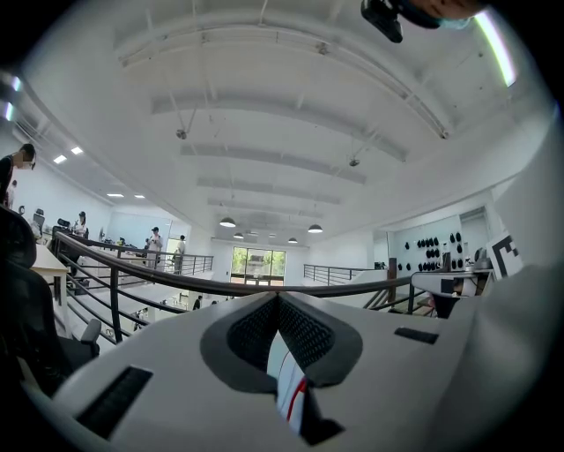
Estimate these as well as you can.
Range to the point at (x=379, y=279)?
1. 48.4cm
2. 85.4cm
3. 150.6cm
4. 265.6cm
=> 4
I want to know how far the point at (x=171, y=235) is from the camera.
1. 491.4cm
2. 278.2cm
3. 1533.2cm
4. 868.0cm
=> 1
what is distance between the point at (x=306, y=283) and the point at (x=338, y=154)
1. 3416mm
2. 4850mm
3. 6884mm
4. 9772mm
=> 3
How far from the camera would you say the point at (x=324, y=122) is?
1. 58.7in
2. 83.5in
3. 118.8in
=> 2
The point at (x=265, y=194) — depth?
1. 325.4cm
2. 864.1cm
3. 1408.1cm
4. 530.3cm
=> 4
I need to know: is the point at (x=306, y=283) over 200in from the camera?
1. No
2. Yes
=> 2
